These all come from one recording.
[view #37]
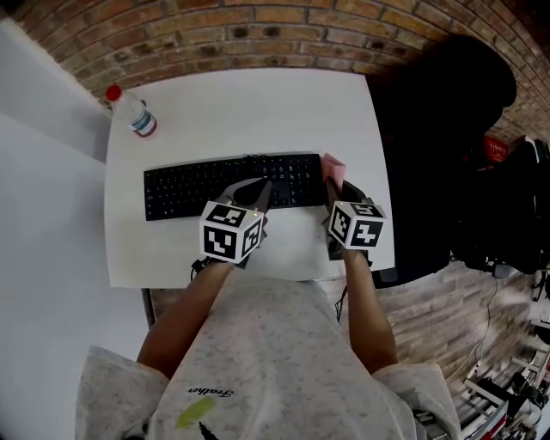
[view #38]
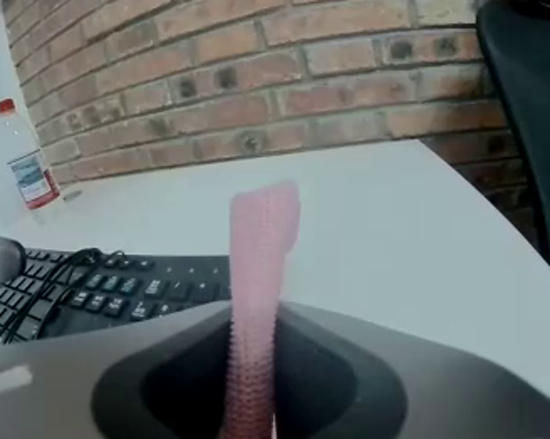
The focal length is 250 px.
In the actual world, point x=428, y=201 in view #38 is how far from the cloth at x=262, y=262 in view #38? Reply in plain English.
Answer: Roughly 8.5 inches.
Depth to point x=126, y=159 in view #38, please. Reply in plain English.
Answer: That's 19.7 inches.
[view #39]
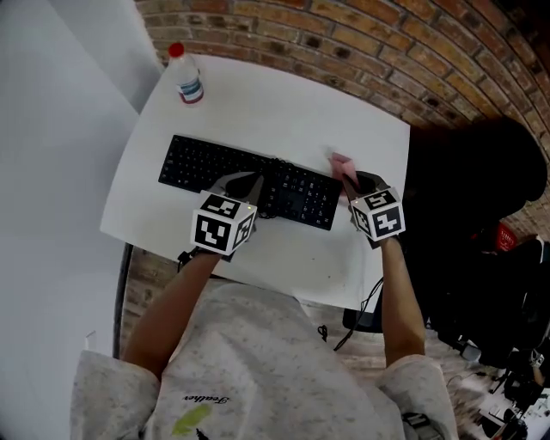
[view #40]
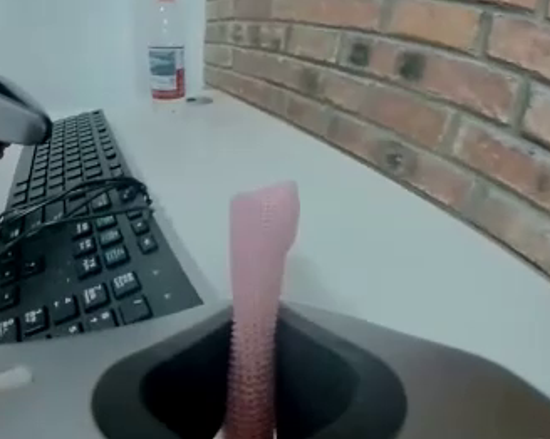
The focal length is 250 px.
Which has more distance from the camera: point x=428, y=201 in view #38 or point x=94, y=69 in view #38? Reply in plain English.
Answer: Point x=94, y=69 in view #38 lies farther out.
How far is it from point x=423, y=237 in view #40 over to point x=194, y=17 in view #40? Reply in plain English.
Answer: My estimate is 29.0 inches.
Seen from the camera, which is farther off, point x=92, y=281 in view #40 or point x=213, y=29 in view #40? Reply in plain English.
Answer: Point x=213, y=29 in view #40, by depth.
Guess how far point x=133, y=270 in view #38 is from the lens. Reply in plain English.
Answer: Close to 7.2 inches.
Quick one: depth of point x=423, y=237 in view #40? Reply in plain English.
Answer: Its depth is about 9.7 inches.
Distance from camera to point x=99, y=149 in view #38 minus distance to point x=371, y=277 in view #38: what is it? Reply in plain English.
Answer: 12.5 inches behind.
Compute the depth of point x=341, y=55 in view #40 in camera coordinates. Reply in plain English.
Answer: Roughly 12.5 inches.
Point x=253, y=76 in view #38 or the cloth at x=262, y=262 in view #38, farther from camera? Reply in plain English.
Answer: I think point x=253, y=76 in view #38.
